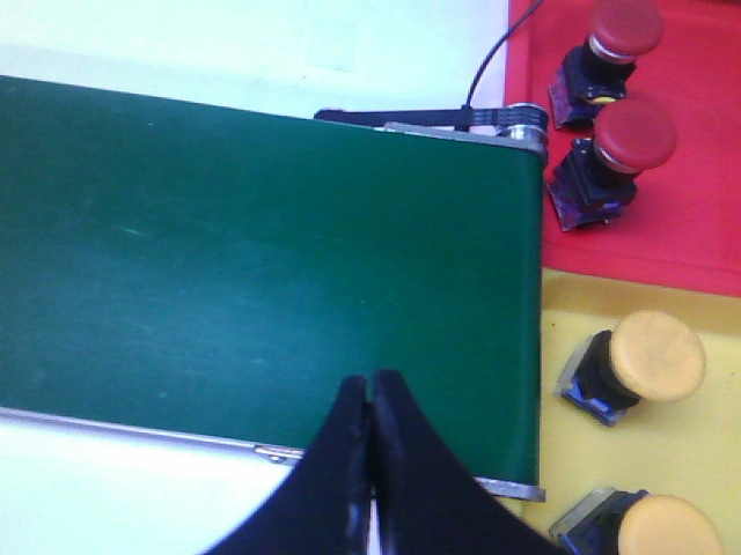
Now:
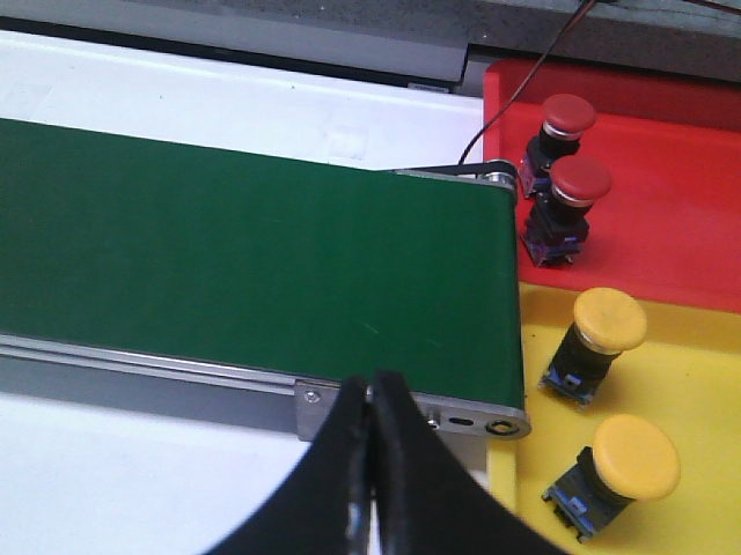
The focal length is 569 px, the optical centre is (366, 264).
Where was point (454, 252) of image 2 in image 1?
[460, 254]
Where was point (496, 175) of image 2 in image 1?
[520, 128]
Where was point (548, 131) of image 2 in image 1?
[594, 49]
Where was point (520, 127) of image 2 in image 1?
[558, 22]
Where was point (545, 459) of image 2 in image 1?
[557, 482]
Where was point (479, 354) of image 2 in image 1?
[486, 408]
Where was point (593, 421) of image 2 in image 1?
[615, 439]
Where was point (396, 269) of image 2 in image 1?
[383, 283]
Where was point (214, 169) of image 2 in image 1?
[142, 130]
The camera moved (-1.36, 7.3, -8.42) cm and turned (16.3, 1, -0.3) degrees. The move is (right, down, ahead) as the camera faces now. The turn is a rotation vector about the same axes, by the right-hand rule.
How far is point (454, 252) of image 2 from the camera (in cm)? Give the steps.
In image 1: (460, 254)
Lens distortion: small
With the camera's turn undone = (460, 254) rotated by (-16.3, -1, 0.3) degrees = (453, 420)
Disparity in y = 420 − 252 = 168 px
Pixels from centre = 420 − 264 = 156 px
Depth = (focal length × move down − pixels from centre × move ahead) ÷ disparity = (569 × 7.3 − 156 × (-8.42)) ÷ 168 = (4153.7 − (-1313.52)) ÷ 168 = 5467.22 ÷ 168 = 32.5 cm
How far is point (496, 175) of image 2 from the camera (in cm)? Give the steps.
In image 1: (520, 128)
Lens distortion: small
With the camera's turn undone = (520, 128) rotated by (-16.3, -1, 0.3) degrees = (506, 293)
Disparity in y = 293 − 175 = 118 px
Pixels from centre = 293 − 264 = 29 px
Depth = (focal length × move down − pixels from centre × move ahead) ÷ disparity = (569 × 7.3 − 29 × (-8.42)) ÷ 118 = (4153.7 − (-244.18)) ÷ 118 = 4397.88 ÷ 118 = 37.3 cm
